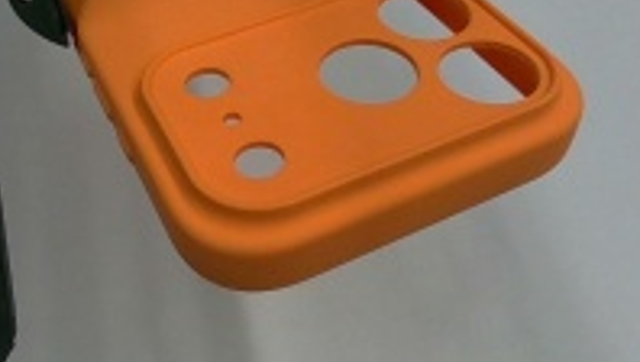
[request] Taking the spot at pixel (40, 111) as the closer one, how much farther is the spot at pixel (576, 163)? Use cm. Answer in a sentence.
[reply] Taking the spot at pixel (40, 111) as the reference, the spot at pixel (576, 163) is farther away by 7.4 centimeters.
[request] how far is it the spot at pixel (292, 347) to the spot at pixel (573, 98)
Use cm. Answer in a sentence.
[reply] A straight line from the spot at pixel (292, 347) to the spot at pixel (573, 98) would be 12.4 centimeters long.
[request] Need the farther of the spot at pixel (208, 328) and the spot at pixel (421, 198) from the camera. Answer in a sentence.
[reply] Comparing the spot at pixel (421, 198) and the spot at pixel (208, 328), the more distant object is the spot at pixel (208, 328).
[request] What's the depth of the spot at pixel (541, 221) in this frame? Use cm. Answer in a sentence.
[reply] The camera depth at the spot at pixel (541, 221) is 27.5 centimeters.
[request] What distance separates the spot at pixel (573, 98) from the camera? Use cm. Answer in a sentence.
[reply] The distance between the lens and the spot at pixel (573, 98) is 11.9 centimeters.
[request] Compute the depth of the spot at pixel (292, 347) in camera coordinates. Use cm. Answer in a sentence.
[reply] The spot at pixel (292, 347) lies at roughly 21.3 centimeters from the camera.
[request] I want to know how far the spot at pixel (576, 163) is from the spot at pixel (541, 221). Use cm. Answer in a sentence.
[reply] The Euclidean distance from the spot at pixel (576, 163) to the spot at pixel (541, 221) measures 4.0 centimeters.
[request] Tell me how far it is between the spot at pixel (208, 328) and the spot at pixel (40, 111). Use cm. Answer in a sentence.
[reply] The direct distance between the spot at pixel (208, 328) and the spot at pixel (40, 111) works out to 9.1 centimeters.
